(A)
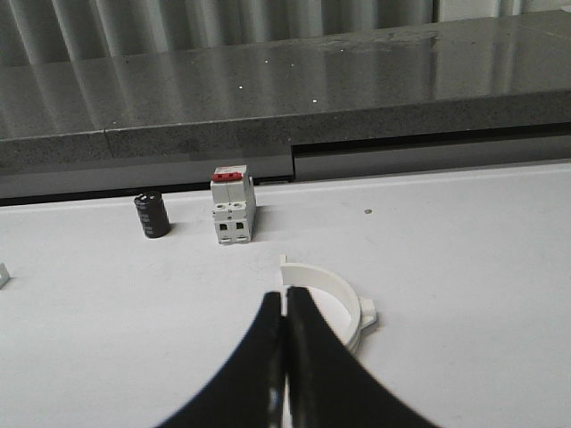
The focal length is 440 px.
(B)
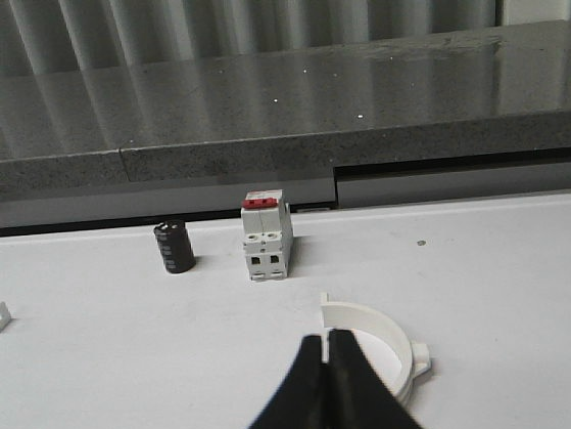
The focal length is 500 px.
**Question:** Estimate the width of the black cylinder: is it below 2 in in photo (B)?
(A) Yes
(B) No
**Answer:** A

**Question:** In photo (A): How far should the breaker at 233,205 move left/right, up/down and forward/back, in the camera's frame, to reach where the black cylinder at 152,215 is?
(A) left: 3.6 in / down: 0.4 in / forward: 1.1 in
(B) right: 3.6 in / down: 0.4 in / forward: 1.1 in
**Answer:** A

